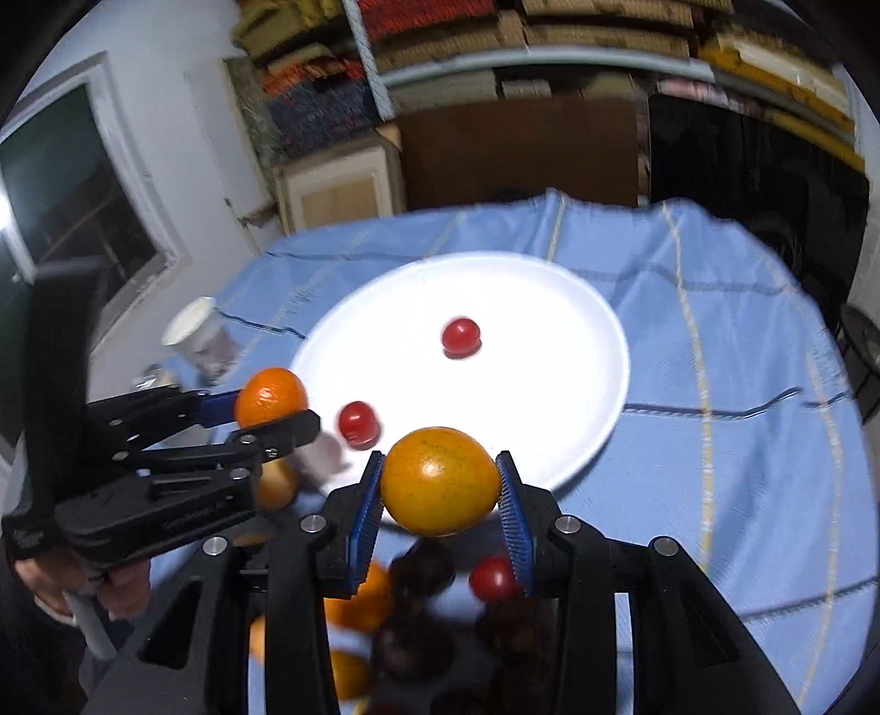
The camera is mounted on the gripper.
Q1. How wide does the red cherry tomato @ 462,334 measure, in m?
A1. 0.030

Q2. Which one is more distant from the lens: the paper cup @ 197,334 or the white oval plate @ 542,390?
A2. paper cup

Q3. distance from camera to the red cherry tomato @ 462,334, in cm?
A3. 25.6

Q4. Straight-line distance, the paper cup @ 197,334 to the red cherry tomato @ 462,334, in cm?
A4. 27.1

